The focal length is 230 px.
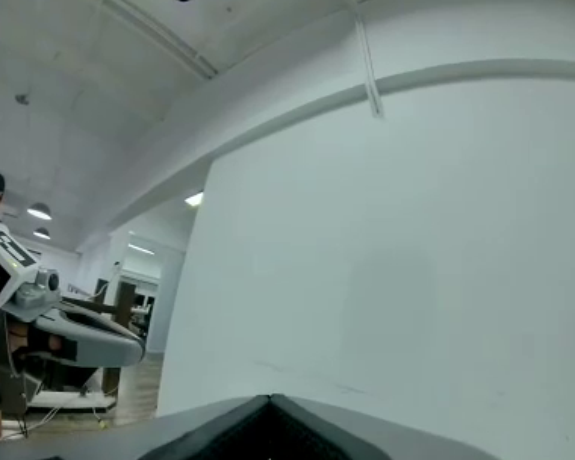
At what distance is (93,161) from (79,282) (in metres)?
3.056

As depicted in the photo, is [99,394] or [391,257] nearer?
[391,257]

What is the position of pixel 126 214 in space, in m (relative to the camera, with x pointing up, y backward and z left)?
(0.298, -2.677, 2.120)

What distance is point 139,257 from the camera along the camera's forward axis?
4327 millimetres

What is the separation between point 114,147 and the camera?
3526 millimetres

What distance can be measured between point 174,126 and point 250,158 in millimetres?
1769

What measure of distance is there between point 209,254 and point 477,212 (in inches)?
41.89

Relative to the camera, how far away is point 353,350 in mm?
551

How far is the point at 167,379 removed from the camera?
3.010ft

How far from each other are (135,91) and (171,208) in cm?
242.4

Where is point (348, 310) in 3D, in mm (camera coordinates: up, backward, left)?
(-223, -608, -177)

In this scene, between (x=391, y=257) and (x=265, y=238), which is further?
(x=265, y=238)

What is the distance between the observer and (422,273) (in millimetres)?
545

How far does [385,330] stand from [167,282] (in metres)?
4.884

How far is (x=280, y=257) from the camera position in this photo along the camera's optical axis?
2.712 feet

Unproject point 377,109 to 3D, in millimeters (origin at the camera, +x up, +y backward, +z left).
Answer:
(480, -861, -349)

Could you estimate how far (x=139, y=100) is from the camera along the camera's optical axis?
8.882 ft

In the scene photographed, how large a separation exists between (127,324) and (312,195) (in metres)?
2.120

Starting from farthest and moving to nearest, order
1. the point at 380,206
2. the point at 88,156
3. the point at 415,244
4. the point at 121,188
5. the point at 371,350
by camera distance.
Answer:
1. the point at 88,156
2. the point at 121,188
3. the point at 380,206
4. the point at 415,244
5. the point at 371,350

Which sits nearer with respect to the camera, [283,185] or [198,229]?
[283,185]

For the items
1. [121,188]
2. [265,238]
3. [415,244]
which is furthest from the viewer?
[121,188]

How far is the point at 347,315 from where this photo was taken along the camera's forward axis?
1.985ft

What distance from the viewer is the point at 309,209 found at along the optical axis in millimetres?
846
